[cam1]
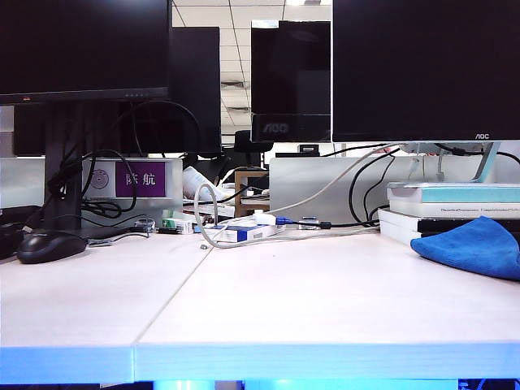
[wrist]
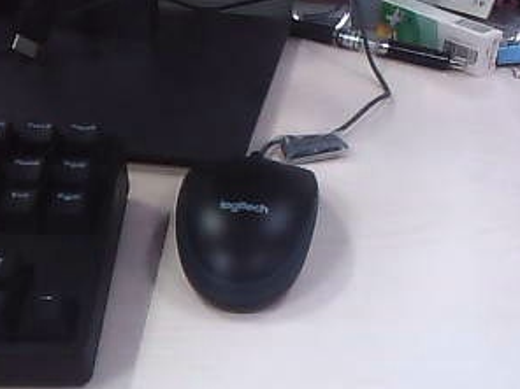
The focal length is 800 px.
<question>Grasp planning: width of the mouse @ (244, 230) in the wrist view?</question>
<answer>0.06 m.</answer>
